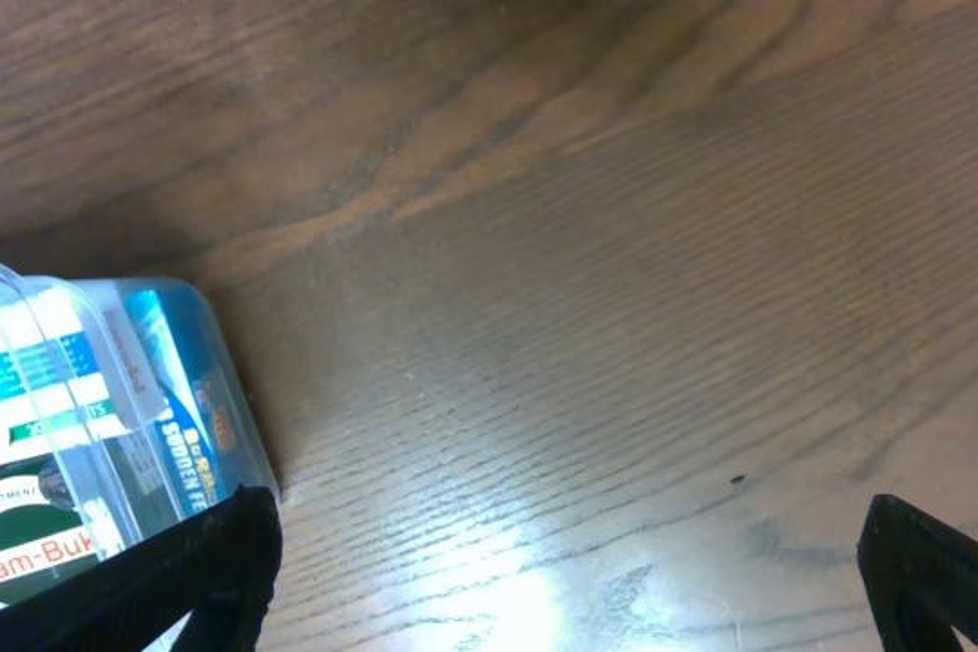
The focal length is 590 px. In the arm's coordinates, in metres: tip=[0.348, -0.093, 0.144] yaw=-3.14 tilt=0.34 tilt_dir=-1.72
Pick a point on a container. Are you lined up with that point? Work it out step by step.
Container: at (129, 446)
Where the gripper would land: (551, 370)
Error right in the picture: about -0.142 m
Error up in the picture: about -0.017 m
Picture right, in the arm's axes = (cos(yaw), sin(yaw)) = (cos(-3.14), sin(-3.14)) = (-1.000, -0.002)
Picture up, in the arm's axes = (-sin(yaw), cos(yaw)) = (0.002, -1.000)
Move = error right * picture right + error up * picture up = -0.142 * (-1.000, -0.002) + (-0.017) * (0.002, -1.000) = (0.142, 0.017) m
Goal = tip + move = (0.348, -0.093) + (0.142, 0.017) = (0.490, -0.076) m
Length of the move = sqrt(0.142^2 + 0.017^2) = 0.143 m
Lined up (within 0.02 m)? 0.143 >= 0.02, so no
